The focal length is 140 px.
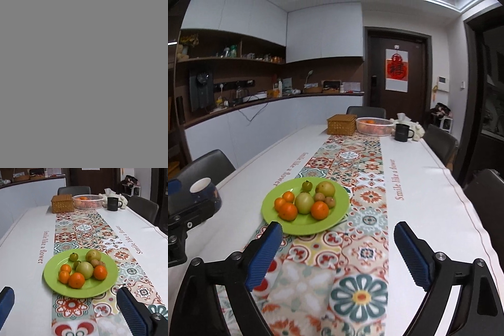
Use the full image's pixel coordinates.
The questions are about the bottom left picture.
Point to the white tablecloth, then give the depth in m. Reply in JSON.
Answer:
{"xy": [22, 277], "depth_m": 0.390}

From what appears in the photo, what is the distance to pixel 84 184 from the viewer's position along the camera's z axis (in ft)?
7.38

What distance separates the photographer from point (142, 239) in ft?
1.98

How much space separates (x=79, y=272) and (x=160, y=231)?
57.1 centimetres

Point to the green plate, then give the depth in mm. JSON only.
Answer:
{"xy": [52, 281], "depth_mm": 363}

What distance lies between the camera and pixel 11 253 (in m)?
0.50

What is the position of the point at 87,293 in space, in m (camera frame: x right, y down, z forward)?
(0.009, 0.101, 0.327)

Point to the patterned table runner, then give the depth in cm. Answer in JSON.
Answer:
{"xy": [77, 332], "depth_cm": 25.2}

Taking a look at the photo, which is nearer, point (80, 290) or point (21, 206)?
point (80, 290)

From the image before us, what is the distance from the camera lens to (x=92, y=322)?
10.79 inches

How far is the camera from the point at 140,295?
1.093 ft

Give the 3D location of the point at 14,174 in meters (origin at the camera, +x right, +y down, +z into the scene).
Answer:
(-1.085, -1.276, 1.731)

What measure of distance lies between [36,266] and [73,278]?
16.6 cm

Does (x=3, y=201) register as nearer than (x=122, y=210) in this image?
No

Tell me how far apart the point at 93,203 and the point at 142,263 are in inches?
26.13

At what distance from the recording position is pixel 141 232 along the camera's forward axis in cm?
66.1

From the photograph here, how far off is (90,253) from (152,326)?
1.152ft

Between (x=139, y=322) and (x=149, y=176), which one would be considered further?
(x=149, y=176)

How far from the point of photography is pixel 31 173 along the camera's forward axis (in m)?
1.76

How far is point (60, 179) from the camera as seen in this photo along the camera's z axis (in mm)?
1738
